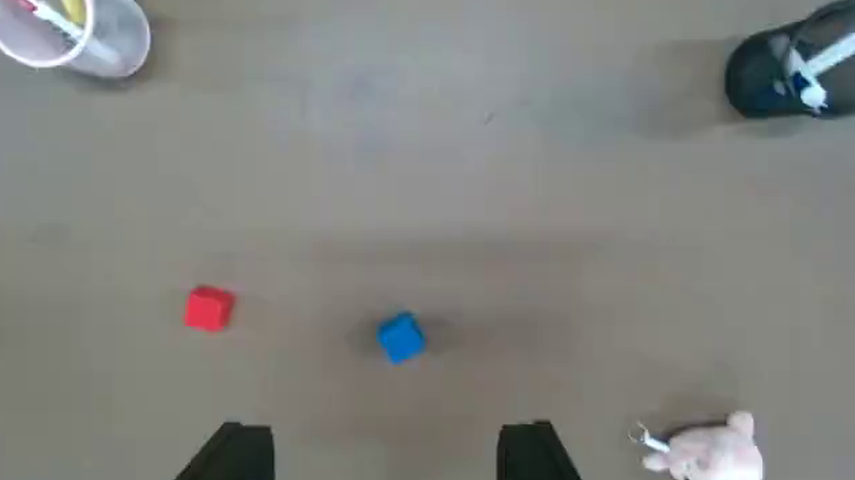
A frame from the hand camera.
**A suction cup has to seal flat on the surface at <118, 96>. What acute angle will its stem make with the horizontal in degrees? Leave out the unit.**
90

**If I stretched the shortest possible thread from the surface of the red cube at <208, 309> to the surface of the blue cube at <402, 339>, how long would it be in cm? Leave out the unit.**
15.2

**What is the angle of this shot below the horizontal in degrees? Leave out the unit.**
81

